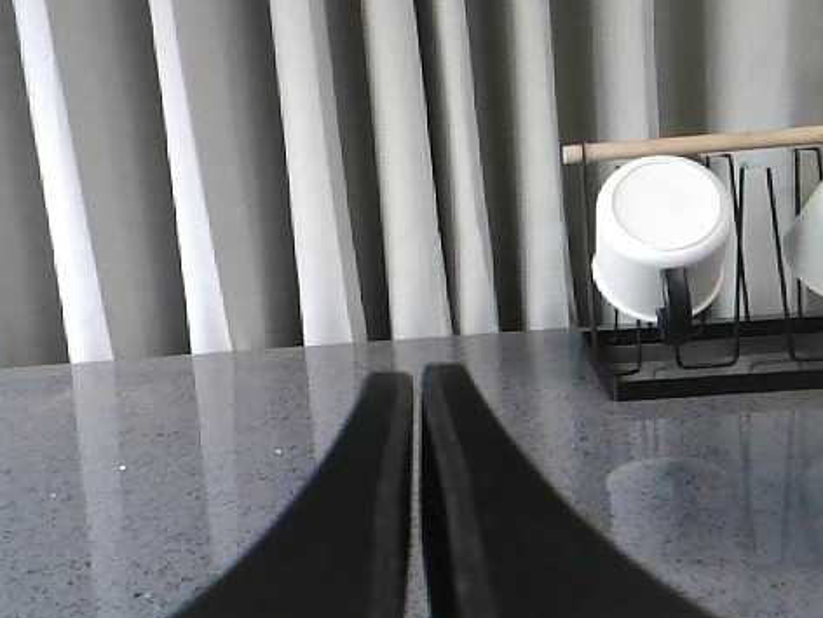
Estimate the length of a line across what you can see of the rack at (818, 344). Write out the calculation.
Real size ≈ 18.7 cm
Edge pixels: (732, 134), (754, 389)
Apparent size = √((754 − 732)² + (389 − 134)²) = 256 px
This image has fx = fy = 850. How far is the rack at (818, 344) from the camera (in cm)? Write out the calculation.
Depth = focal length × real size ÷ apparent size = 850 × 18.7 ÷ 256 = 62.1 cm
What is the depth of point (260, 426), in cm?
61.0
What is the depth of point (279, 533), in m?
0.075
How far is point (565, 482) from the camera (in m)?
0.492
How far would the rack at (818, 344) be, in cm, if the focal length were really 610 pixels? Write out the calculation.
Depth = focal length × real size ÷ apparent size = 610 × 18.7 ÷ 256 = 44.6 cm
